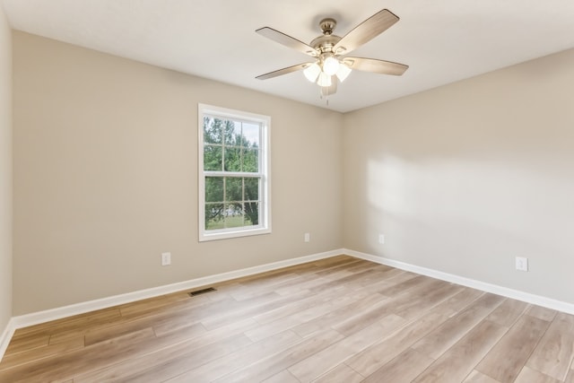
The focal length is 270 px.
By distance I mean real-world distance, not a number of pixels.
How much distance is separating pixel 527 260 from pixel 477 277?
0.51 meters

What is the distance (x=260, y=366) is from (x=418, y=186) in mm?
2913

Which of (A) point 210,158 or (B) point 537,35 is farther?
(A) point 210,158

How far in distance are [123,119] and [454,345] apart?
3.40 metres

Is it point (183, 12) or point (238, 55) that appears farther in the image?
point (238, 55)

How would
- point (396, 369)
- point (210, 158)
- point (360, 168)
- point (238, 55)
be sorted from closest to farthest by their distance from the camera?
1. point (396, 369)
2. point (238, 55)
3. point (210, 158)
4. point (360, 168)

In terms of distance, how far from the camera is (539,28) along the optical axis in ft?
7.04

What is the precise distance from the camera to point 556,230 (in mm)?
2545

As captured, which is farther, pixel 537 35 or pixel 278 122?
pixel 278 122

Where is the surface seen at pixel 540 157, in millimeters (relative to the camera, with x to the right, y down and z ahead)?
(2446, -329, 2633)

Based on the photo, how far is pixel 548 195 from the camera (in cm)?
259

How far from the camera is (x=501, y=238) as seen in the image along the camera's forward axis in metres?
2.88

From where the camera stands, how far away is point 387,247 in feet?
13.0

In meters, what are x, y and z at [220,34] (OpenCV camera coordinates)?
(-0.55, -1.29, 2.25)

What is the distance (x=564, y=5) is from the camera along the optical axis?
1.88 meters

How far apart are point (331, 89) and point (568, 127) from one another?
221cm

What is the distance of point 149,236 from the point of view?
2809 millimetres

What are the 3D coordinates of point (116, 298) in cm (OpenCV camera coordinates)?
(-164, 102, 261)

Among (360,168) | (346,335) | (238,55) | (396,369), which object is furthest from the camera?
(360,168)

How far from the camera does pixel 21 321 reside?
7.24 feet

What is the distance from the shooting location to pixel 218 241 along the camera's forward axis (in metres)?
3.28

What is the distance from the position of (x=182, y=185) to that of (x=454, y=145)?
3.19 meters

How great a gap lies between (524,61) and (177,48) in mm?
3355
